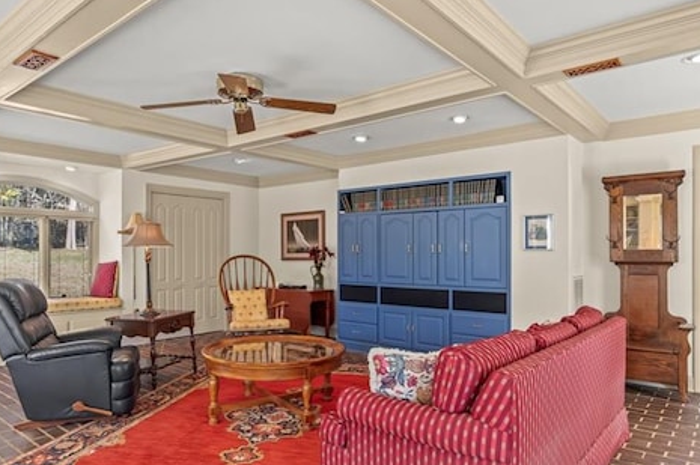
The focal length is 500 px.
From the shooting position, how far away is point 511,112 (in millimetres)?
4724

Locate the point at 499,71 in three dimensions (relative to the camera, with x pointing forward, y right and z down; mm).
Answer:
(3299, 944, -1027)

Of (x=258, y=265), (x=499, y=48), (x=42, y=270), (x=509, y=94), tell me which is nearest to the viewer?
(x=499, y=48)

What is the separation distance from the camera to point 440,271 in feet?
19.1

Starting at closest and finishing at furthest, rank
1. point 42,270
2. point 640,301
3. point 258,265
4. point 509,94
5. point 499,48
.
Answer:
point 499,48 < point 509,94 < point 640,301 < point 42,270 < point 258,265

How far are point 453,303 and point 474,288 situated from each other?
0.30 meters

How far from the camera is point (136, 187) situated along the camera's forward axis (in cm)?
681

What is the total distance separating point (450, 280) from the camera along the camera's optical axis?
5737mm

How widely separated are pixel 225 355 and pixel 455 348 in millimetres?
2204

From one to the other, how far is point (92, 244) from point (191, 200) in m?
1.55

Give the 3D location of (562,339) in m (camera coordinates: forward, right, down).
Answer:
(2.79, 1.15, 0.58)

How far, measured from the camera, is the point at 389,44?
322 centimetres

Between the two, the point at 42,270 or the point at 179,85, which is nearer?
the point at 179,85

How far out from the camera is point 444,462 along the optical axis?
2030 mm

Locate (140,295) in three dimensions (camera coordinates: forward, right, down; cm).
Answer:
(679, -292, 88)

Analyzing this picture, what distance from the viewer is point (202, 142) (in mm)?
5261

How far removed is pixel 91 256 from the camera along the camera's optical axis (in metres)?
7.01

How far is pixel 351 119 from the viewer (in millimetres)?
4445

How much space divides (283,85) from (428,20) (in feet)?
5.11

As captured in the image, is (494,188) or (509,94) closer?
(509,94)

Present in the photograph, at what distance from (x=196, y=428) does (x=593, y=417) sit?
258cm

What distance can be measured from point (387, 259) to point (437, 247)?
70 cm
